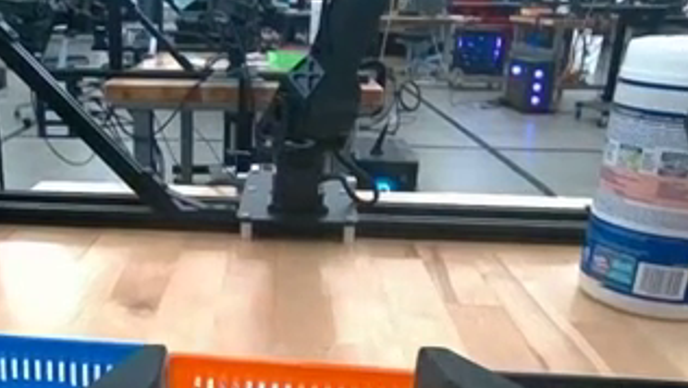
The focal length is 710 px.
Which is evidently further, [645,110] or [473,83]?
[473,83]

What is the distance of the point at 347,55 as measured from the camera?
68.8 centimetres

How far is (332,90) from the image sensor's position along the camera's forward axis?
70.7 cm

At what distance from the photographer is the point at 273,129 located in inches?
30.04

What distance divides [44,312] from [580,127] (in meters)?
3.711

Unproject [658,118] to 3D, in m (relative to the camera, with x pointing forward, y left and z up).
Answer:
(0.567, -0.222, 0.052)

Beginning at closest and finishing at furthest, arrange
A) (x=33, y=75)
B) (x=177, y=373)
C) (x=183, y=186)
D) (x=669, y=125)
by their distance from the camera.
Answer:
(x=177, y=373) → (x=669, y=125) → (x=33, y=75) → (x=183, y=186)

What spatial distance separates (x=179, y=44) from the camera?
6.748 feet

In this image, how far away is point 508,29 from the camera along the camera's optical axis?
4299mm

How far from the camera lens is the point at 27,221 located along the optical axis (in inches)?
29.34

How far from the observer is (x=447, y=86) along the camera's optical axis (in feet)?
14.265

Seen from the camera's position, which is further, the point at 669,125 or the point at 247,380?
the point at 669,125

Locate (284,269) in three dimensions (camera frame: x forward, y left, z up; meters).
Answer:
(0.673, 0.058, -0.071)

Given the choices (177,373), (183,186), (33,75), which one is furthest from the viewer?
(183,186)

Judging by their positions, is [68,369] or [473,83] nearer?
[68,369]

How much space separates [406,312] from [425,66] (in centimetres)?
388.3

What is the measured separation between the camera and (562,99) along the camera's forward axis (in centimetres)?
429.5

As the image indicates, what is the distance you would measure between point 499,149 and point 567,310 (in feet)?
9.212

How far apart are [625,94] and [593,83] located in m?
3.828

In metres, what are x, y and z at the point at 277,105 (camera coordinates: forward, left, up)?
(0.748, 0.071, 0.091)

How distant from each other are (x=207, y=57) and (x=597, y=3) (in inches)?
109.04

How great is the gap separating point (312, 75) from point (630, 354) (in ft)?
1.197

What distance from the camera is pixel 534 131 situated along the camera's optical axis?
12.406ft
